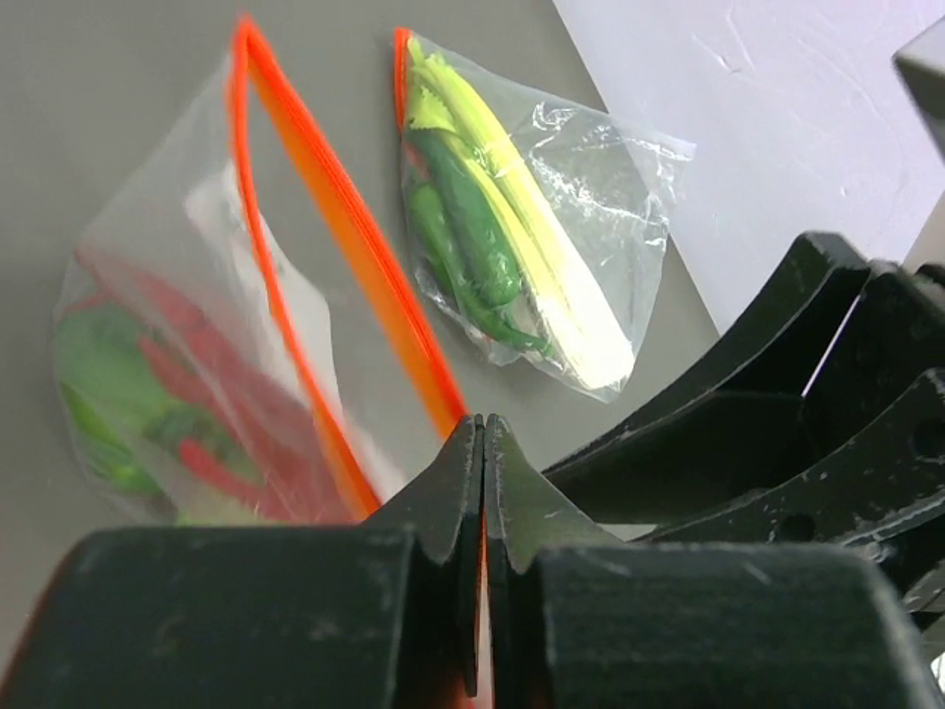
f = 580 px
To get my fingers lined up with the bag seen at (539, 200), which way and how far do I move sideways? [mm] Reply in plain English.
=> Around 42 mm to the right.
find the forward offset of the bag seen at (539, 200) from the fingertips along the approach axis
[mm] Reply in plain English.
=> The bag seen at (539, 200): 294 mm.
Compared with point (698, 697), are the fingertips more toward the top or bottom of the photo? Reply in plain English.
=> The fingertips are closer to the top edge than point (698, 697).
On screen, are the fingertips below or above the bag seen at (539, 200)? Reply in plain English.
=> The fingertips appear below the bag seen at (539, 200) in the 2D image.
